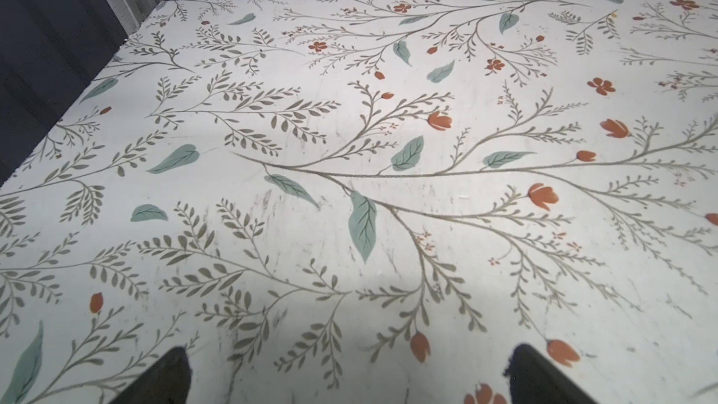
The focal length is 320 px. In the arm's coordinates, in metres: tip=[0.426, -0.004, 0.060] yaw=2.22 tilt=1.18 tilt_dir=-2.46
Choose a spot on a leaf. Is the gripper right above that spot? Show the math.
Leaf: pixel (26, 372)
Going straight down, the gripper lands at: (356, 395)
Gap right in the picture ~ -0.145 m
Gap up in the picture ~ 0.011 m
Picture right, in the arm's axes = (cos(yaw), sin(yaw)) = (cos(2.22), sin(2.22)) = (-0.605, 0.797)
Picture up, in the arm's axes = (-sin(yaw), cos(yaw)) = (-0.797, -0.605)
Move = gap right * picture right + gap up * picture up = -0.145 * (-0.605, 0.797) + 0.011 * (-0.797, -0.605) = (0.079, -0.122) m
New position = tip + move = (0.426, -0.004) + (0.079, -0.122) = (0.505, -0.126) m
Distance to move = sqrt(0.079**2 + (-0.122)**2) = 0.145 m
Lined up (within 0.02 m)? 0.145 >= 0.02, so no
